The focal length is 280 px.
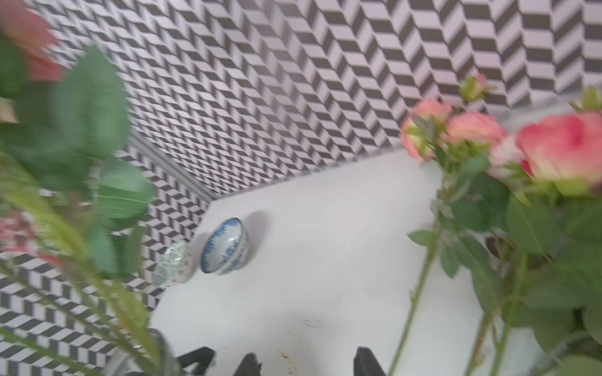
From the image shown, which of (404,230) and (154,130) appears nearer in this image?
(404,230)

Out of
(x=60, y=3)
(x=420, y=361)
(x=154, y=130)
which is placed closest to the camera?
(x=420, y=361)

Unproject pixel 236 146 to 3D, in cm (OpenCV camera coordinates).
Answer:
(-14.9, -8.7, 62.5)

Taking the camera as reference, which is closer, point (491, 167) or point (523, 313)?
point (523, 313)

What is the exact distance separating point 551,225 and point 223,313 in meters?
0.438

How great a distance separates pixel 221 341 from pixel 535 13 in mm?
563

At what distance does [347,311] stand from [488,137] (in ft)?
0.822

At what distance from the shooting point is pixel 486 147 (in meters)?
0.334

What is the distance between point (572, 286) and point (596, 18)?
0.893 ft

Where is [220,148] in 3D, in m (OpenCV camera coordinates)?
(-0.191, -0.086, 0.642)

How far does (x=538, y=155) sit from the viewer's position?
0.220 m

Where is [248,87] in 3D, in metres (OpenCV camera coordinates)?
(-0.096, -0.167, 0.498)

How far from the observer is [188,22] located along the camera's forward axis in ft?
1.430

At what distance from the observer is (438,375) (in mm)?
261

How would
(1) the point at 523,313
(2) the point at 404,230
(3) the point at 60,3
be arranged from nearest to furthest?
(1) the point at 523,313 < (2) the point at 404,230 < (3) the point at 60,3

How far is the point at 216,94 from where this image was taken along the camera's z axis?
52.6 centimetres

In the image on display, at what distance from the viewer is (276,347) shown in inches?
14.38

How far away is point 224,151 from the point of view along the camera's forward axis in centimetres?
64.8

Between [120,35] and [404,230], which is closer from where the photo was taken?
[404,230]

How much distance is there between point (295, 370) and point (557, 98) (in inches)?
18.11

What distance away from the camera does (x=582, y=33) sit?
1.080 feet

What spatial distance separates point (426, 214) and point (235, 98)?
0.376m

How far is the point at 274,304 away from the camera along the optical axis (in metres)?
0.413
